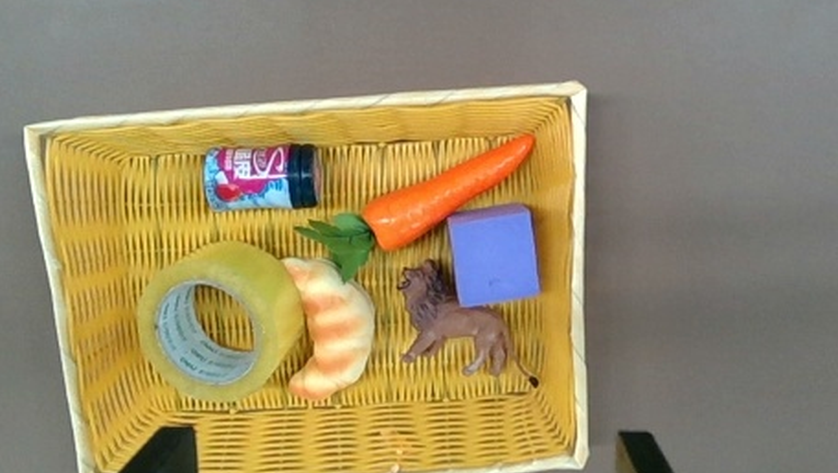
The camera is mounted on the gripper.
**Question:** If the frame stays fixed, which way must the picture move to put the tape near (208, 370) in the centre, right or left?
**Answer:** right

**Question:** Would a robot that believes the tape near (208, 370) is further right than the croissant near (339, 310) in this view be mistaken?
**Answer:** yes

